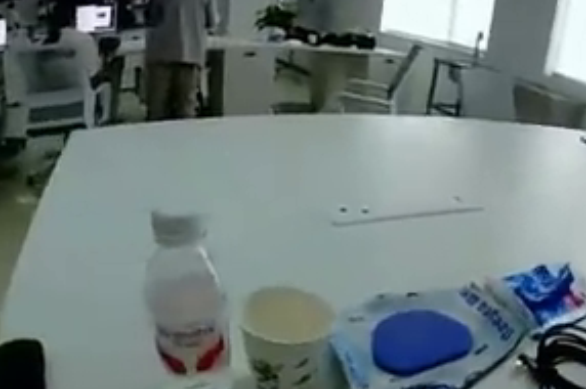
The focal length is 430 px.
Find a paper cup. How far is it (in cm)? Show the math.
Pixel: (283, 318)
Edges: (242, 334), (323, 355)
Size in pixels = sqrt((323 - 242)^2 + (355 - 334)^2) = 84 px
Actual size: about 6.1 cm
Depth = focal length * actual size / size in pixels = 430 * 6.1 / 84 = 31.2 cm
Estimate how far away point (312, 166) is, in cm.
80.8
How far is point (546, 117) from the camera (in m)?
2.409
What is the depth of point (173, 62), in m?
2.478
